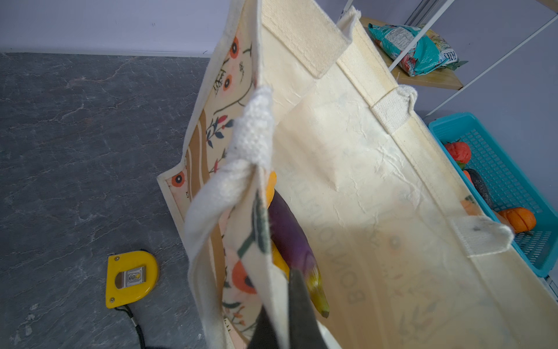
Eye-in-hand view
<question>Please verify whether the lens is less than 54 millimetres from the surface at (225, 88). (yes/no)</question>
<answer>No.</answer>
<question>Please verify whether the lens is less than 290 millimetres from the surface at (339, 110). (yes/no)</question>
<answer>Yes.</answer>
<question>Please verify whether the lens is less than 100 millimetres from the surface at (268, 154). (yes/no)</question>
<answer>Yes.</answer>
<question>Please verify whether the lens is less than 900 millimetres from the surface at (156, 42). (yes/no)</question>
<answer>Yes.</answer>
<question>Please verify whether the lens is less than 200 millimetres from the surface at (403, 185). (yes/no)</question>
<answer>No.</answer>
<question>Please verify whether the lens is less than 300 millimetres from the surface at (506, 140). (yes/no)</question>
<answer>No.</answer>
<question>Estimate the distance between the camera and the surface at (412, 284).</question>
<answer>Along the camera's viewing axis, the surface at (412, 284) is 230 millimetres out.</answer>
<question>What is the distance between the surface at (506, 140) and the surface at (225, 88), measured point to point?</question>
<answer>The Euclidean distance from the surface at (506, 140) to the surface at (225, 88) measures 812 millimetres.</answer>
